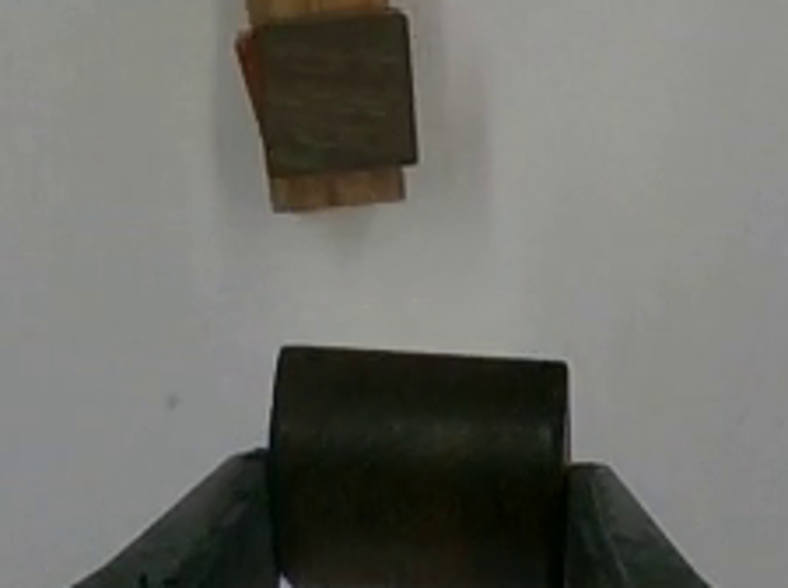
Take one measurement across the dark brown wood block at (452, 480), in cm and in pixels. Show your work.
Real size ≈ 3.0 cm
Opposite edges: (266, 469), (563, 487)
Size in pixels = sqrt((563 - 266)^2 + (487 - 469)^2) = 298 px
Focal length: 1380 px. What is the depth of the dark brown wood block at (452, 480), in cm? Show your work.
Distance = focal length * real size / size in pixels = 1380 * 3.0 / 298 = 13.9 cm
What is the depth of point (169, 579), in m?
0.10
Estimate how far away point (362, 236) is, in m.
0.37
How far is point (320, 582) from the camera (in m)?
0.15
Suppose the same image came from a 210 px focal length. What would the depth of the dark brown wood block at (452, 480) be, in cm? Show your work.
Distance = focal length * real size / size in pixels = 210 * 3.0 / 298 = 2.1 cm
